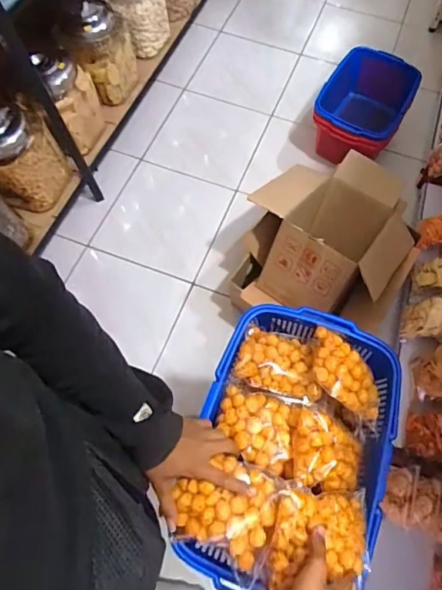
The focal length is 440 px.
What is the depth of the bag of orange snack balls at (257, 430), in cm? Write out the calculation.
Endpoints: (230, 384), (281, 476)
Actual size ≈ 16.4 cm
Apparent size = sqrt((281 - 230)^2 + (476 - 384)^2) = 105 px
Distance from the camera = focal length * actual size / apparent size = 440 * 16.4 / 105 = 68.7 cm
